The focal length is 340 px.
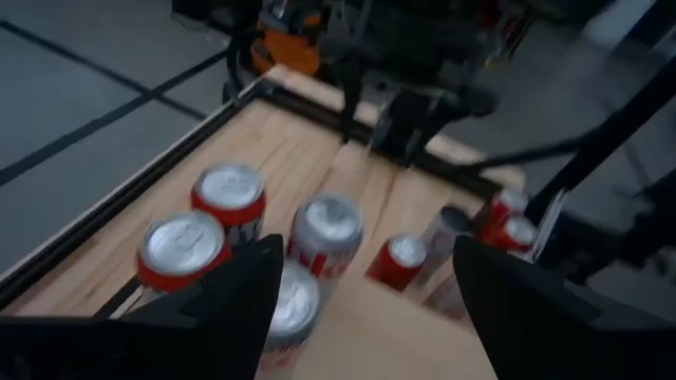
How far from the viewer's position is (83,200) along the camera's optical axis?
1426 millimetres

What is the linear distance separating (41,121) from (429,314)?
2048 millimetres

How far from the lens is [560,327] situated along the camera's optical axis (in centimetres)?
6.2

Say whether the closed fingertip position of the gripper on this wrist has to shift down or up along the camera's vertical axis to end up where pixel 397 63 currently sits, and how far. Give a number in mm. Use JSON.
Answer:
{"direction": "up", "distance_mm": 143}

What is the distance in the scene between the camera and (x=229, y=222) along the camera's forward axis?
10.99 inches

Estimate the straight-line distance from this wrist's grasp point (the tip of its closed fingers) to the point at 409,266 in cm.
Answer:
37.9

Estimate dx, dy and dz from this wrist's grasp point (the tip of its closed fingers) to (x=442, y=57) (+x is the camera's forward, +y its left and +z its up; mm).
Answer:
(202, -83, 143)

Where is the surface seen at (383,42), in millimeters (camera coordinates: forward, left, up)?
(320, -41, 141)

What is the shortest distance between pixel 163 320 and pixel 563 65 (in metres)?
5.696

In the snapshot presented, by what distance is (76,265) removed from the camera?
0.461 metres

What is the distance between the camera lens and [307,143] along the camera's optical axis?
0.783 metres

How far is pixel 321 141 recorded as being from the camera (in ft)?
2.622

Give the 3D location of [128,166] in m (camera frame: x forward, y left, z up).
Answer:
(1.601, 1.000, 0.126)

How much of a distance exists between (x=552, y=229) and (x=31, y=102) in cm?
231.4

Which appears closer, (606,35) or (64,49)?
(64,49)

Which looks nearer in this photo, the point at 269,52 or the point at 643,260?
the point at 643,260

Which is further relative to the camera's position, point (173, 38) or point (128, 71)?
point (173, 38)

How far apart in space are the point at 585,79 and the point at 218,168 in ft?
18.067

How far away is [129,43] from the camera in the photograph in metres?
2.278

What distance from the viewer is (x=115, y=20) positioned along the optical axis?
2.423 meters

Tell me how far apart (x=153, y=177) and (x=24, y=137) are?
1504mm

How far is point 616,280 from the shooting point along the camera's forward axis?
6.772 feet

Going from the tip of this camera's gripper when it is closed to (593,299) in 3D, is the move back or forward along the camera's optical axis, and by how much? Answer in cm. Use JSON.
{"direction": "back", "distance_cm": 4.4}

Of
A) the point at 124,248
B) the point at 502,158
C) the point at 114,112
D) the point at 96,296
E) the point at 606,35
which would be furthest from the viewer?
the point at 606,35

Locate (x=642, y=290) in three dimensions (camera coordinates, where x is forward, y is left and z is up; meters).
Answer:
(2.070, -1.852, -0.600)

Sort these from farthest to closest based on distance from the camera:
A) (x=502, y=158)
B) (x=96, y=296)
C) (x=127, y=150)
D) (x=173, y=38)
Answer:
(x=173, y=38) > (x=127, y=150) > (x=502, y=158) > (x=96, y=296)

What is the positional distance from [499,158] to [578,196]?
230.3cm
